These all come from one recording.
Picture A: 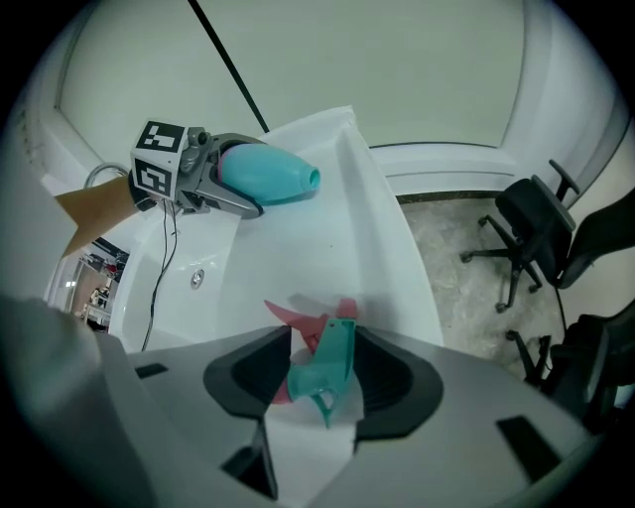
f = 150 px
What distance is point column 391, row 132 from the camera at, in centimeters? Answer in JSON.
{"result_cm": 75.0}
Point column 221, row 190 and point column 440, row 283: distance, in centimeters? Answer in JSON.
{"result_cm": 91.5}
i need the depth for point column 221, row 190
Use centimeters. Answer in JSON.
{"result_cm": 16.3}
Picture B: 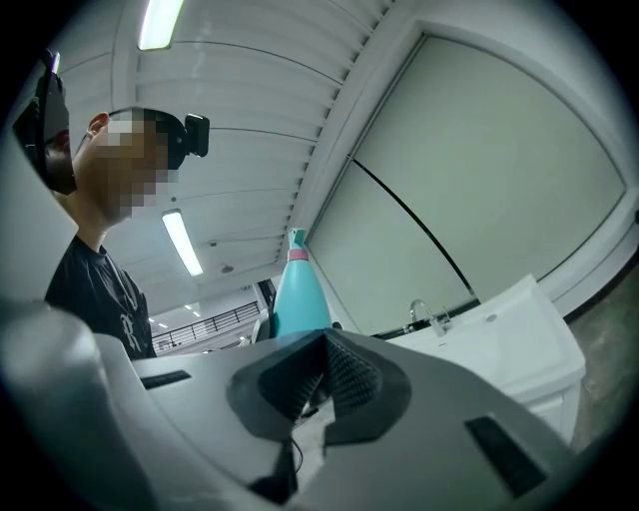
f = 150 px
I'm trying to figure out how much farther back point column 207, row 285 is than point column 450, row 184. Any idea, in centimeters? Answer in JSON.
{"result_cm": 182.8}
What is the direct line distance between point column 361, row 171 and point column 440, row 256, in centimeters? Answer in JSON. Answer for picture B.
{"result_cm": 128.7}
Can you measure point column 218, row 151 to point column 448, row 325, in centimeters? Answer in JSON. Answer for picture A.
{"result_cm": 98.3}
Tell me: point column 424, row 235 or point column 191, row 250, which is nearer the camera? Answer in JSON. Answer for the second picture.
{"result": "point column 424, row 235"}
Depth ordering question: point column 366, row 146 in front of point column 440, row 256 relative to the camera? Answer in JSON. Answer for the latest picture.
{"result": false}
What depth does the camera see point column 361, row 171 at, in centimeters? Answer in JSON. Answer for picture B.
{"result_cm": 162.5}
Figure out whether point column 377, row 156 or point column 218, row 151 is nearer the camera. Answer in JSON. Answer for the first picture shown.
{"result": "point column 218, row 151"}
